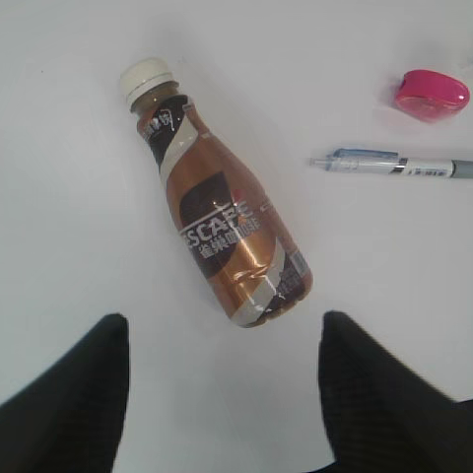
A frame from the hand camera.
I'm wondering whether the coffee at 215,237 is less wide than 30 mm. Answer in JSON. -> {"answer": false}
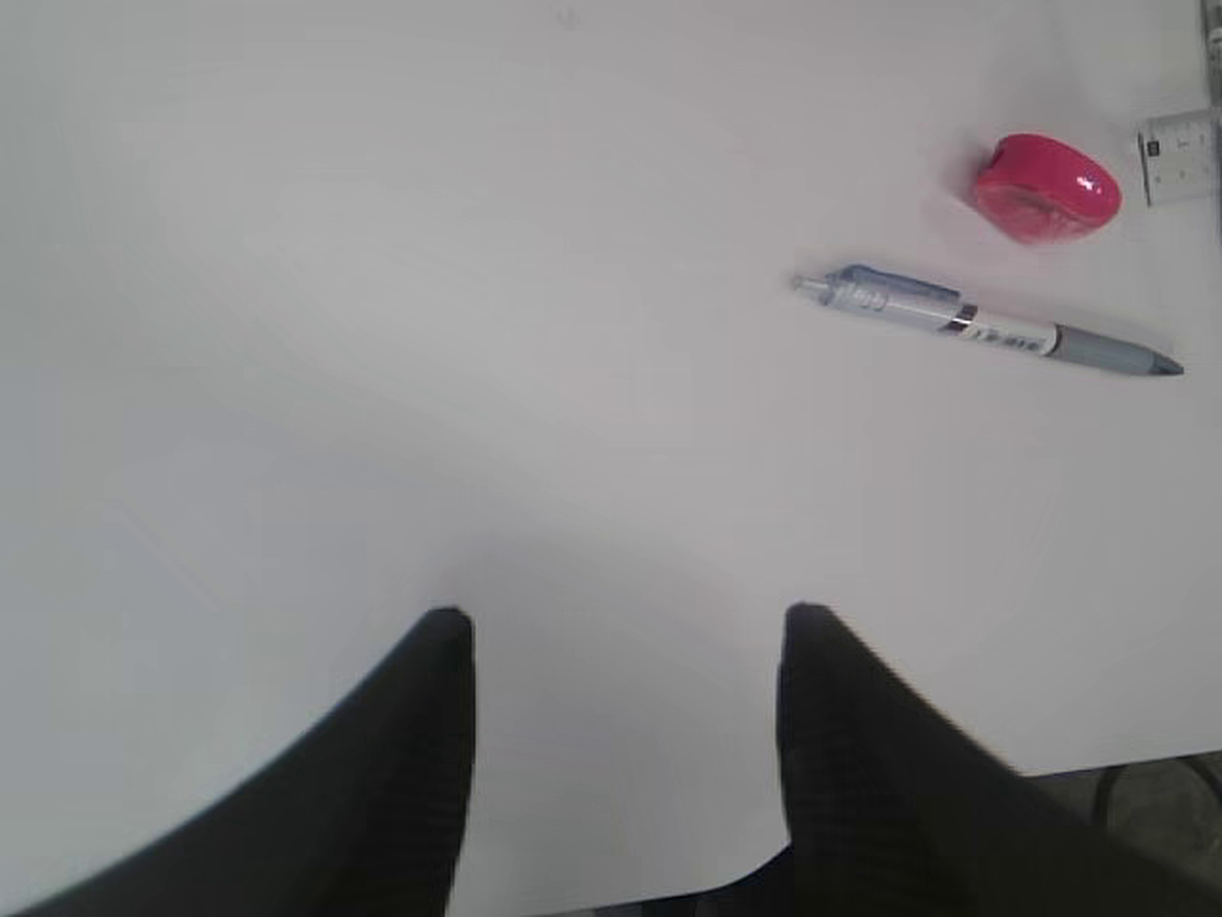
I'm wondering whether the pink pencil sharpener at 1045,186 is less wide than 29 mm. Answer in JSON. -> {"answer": false}
